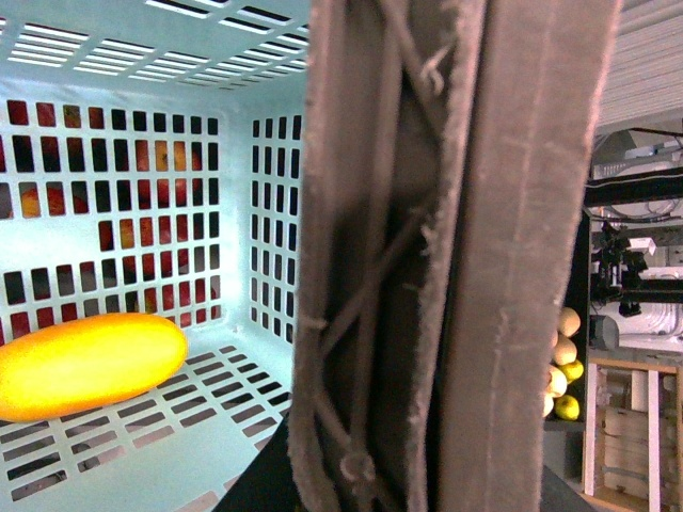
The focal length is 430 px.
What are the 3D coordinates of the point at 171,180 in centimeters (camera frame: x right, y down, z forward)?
(-12.2, -5.8, 30.5)

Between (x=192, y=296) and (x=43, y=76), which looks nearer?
(x=43, y=76)

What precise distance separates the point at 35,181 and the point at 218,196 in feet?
0.39

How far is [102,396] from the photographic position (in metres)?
0.26

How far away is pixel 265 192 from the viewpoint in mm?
320

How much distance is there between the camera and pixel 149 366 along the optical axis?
0.896 feet

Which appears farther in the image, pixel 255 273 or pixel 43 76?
pixel 255 273

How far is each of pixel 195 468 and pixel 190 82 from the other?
0.791ft

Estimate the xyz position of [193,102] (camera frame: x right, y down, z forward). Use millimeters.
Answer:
(-105, -113, 301)

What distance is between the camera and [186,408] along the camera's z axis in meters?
0.28

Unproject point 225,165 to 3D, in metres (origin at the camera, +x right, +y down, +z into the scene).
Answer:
(-0.089, -0.075, 0.329)

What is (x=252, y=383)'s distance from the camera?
31.5 cm

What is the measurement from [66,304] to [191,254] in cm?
9.0

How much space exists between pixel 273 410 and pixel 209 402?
0.145 feet

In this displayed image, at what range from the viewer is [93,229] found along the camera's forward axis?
0.28m

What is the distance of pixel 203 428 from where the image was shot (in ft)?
0.88

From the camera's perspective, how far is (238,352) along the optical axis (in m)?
0.35

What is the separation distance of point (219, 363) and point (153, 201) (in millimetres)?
132

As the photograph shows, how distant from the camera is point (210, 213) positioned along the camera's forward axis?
1.107ft

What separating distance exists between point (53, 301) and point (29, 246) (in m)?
0.04
